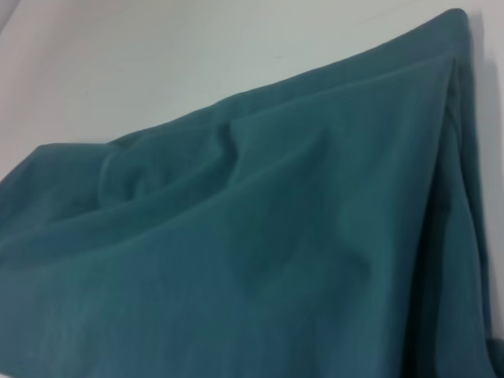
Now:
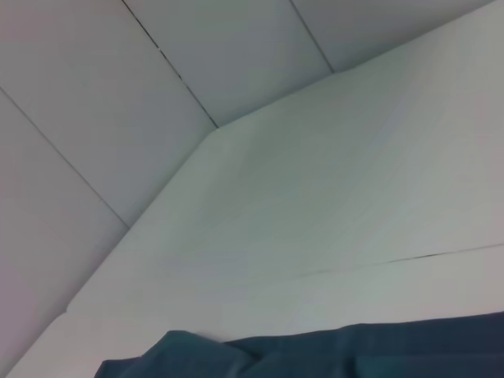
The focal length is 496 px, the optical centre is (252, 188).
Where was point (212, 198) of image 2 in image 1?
[45, 55]
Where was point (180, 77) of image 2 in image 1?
out of view
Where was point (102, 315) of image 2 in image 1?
out of view
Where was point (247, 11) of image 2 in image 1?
out of view
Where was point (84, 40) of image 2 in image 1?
out of view
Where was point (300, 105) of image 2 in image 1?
out of view
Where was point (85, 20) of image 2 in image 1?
out of view
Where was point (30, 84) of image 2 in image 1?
out of view
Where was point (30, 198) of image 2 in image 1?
out of view
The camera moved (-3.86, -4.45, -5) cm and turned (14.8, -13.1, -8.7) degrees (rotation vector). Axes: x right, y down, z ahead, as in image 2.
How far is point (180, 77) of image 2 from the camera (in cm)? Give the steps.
Same point in image 1: out of view, so can't triangulate
Estimated depth ≈ 120.8 cm
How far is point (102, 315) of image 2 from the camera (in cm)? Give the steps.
Same point in image 1: out of view, so can't triangulate
Estimated depth ≈ 78.0 cm
